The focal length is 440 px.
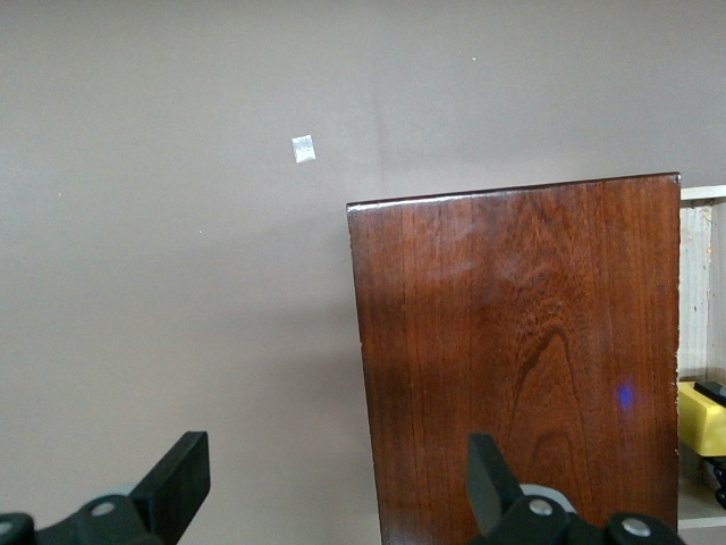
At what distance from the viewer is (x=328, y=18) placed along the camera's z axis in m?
0.513

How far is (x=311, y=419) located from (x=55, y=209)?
1.395ft

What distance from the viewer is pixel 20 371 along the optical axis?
0.586 metres

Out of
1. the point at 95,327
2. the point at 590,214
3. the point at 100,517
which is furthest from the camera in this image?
the point at 95,327

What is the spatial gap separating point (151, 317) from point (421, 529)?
416mm

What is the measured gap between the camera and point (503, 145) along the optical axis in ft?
1.740

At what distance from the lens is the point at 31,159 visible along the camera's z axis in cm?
54.4

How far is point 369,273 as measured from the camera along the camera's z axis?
34.7 cm

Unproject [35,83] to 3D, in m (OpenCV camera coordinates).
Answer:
(-0.402, -0.236, 0.530)

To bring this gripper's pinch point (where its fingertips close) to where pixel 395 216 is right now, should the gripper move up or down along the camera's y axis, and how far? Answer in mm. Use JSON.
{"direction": "up", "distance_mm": 110}

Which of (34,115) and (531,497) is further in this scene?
(34,115)

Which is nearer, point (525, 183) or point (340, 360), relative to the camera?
point (525, 183)

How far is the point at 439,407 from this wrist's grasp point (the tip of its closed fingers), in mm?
215

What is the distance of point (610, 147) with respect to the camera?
528 mm

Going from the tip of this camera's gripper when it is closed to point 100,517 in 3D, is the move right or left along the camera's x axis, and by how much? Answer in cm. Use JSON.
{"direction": "left", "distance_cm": 5.3}

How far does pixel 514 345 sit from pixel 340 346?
26.9cm

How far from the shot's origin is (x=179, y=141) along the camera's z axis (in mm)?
537

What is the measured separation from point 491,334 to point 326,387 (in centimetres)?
29.2

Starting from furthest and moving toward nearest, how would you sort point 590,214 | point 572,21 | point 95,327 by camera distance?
point 95,327 → point 572,21 → point 590,214

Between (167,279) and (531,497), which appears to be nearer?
(531,497)

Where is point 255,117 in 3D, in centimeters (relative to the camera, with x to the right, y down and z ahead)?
(-13.4, -19.4, 53.1)

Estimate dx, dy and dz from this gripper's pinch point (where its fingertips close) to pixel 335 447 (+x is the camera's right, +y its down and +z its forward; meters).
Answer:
(-0.032, 0.168, 0.429)

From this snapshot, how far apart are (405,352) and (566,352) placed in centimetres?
13.0

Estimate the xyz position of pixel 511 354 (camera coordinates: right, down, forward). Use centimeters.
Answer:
(11.7, 6.2, 35.5)

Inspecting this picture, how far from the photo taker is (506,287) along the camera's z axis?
34.7 centimetres

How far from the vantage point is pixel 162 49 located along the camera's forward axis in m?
0.521

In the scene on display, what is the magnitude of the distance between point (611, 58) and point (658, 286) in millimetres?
320
